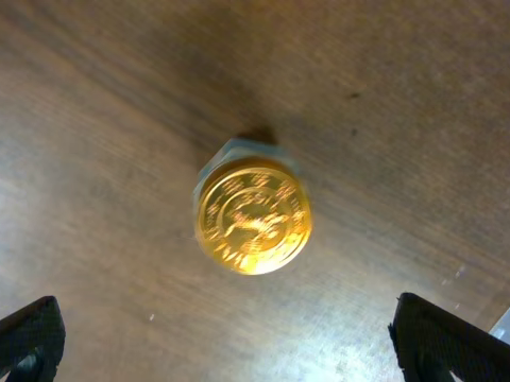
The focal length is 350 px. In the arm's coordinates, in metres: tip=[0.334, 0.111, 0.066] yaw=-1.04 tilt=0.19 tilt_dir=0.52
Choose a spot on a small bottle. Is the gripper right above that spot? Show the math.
Small bottle: at (250, 200)
Where the gripper would land: (230, 273)
Error right in the picture ≈ 0.006 m
Error up in the picture ≈ 0.026 m
Picture right, in the arm's axes = (cos(yaw), sin(yaw)) = (cos(-1.04), sin(-1.04)) = (0.506, -0.862)
Picture up, in the arm's axes = (-sin(yaw), cos(yaw)) = (0.862, 0.506)
Move = error right * picture right + error up * picture up = 0.006 * (0.506, -0.862) + 0.026 * (0.862, 0.506) = (0.025, 0.008) m
New position = tip + move = (0.334, 0.111) + (0.025, 0.008) = (0.359, 0.119) m
Length of the move = sqrt(0.025^2 + 0.008^2) = 0.026 m
Lined up (within 0.02 m)? 0.026 >= 0.02, so no
